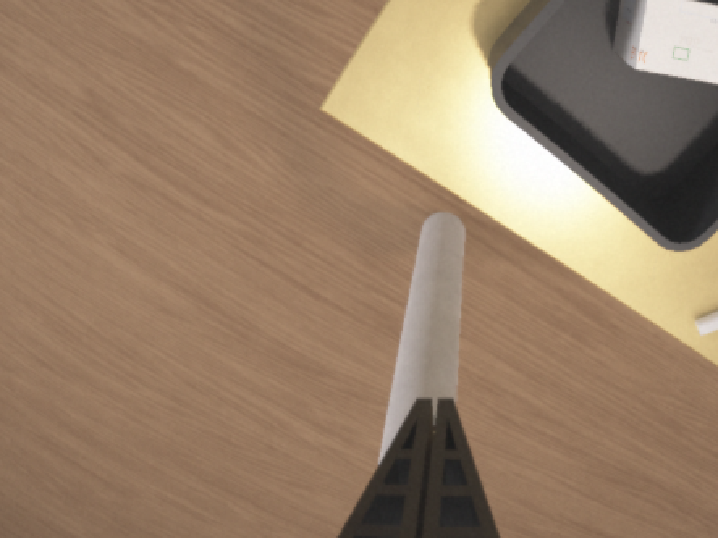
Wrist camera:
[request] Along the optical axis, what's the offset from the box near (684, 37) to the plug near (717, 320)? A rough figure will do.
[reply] 15 cm
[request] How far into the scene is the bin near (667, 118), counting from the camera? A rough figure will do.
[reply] 38 cm
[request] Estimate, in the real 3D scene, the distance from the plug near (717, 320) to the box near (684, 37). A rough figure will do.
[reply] 26 cm
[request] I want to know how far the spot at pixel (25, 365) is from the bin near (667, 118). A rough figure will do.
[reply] 191 cm
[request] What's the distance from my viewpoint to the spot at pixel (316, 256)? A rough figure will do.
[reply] 133 cm
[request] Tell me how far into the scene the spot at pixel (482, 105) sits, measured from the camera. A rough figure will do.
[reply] 41 cm
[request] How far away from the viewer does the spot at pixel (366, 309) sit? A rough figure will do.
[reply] 138 cm
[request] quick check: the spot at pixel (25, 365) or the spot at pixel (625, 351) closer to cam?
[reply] the spot at pixel (625, 351)
